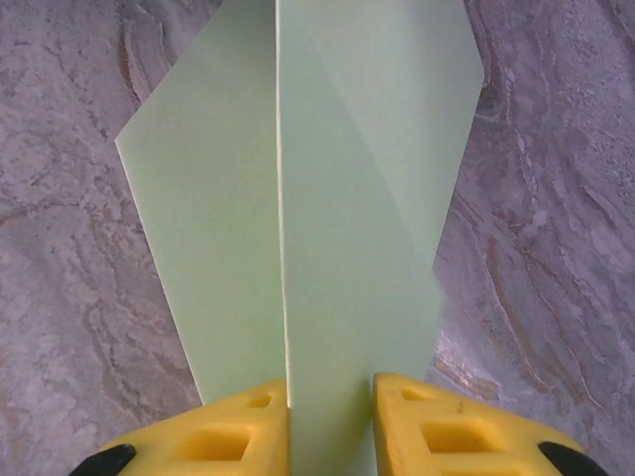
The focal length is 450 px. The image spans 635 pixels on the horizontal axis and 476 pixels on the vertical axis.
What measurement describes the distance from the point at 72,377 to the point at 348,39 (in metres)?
0.097

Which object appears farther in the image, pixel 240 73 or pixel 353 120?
pixel 240 73

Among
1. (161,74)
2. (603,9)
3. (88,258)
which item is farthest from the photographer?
(603,9)

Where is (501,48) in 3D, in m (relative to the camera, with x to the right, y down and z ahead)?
(0.081, -0.083, 0.190)

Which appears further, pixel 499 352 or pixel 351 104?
pixel 499 352

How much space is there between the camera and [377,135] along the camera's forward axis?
0.365 ft

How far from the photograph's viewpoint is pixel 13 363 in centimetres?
9.8

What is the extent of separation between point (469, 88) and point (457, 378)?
4.23 inches

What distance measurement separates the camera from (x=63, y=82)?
4.72 inches

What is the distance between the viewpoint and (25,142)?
4.41 inches

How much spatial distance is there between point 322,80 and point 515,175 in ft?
0.348

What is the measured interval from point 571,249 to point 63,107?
17.6 cm

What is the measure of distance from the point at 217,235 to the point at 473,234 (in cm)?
8.7

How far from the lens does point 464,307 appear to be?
142 millimetres

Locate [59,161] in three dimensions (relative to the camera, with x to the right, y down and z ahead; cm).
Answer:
(-6.5, -1.9, 11.4)

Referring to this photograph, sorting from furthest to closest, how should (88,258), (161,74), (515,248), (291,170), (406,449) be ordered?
1. (515,248)
2. (161,74)
3. (88,258)
4. (291,170)
5. (406,449)

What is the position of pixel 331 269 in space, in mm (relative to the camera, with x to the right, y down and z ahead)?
(3, 7, 94)

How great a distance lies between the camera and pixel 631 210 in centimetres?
18.7

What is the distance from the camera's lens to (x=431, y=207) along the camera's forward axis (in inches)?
5.55

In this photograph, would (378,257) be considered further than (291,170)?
Yes

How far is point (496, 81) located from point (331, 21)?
0.376ft

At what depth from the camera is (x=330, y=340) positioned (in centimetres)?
9.1

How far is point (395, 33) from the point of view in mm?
114
